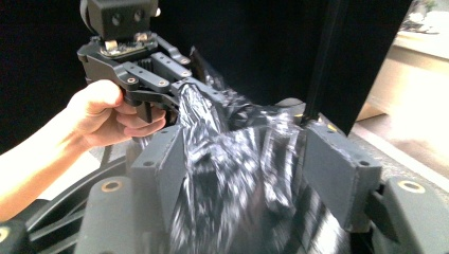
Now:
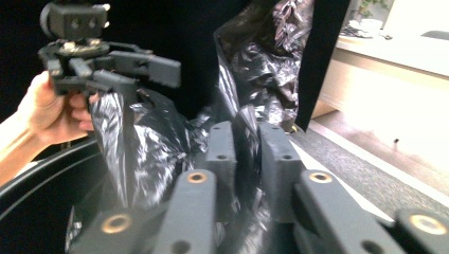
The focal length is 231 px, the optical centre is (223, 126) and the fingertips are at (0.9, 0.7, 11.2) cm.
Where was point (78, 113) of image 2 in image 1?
[124, 119]
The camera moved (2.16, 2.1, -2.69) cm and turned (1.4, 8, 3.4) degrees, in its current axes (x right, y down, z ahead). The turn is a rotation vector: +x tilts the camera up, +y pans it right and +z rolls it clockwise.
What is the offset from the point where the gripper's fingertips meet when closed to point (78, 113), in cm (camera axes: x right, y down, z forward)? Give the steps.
In image 1: (124, 119)
Lens distortion: small
Corrected for the turn = (124, 119) rotated by (-1.4, -8, -3.4) degrees = (83, 132)
Parallax in y = 132 − 113 = 19 px
Pixels from centre = 132 − 126 = 6 px
Depth = (focal length × move down − pixels from centre × move ahead) ÷ parallax = (231 × 2.1 − 6 × (-2.69)) ÷ 19 = (485.1 − (-16.14)) ÷ 19 = 501.24 ÷ 19 = 26.4 cm
Right of the camera ≈ -16.7 cm
Down from the camera ≈ -1.4 cm
From the fingertips = (right, down, depth) − fingertips = (-16.7, -1.4, 26.4) − (0.9, 0.7, 11.2) = (-17.6, -2.1, 15.2) cm
If I closed now, would that point be between the fingertips? no
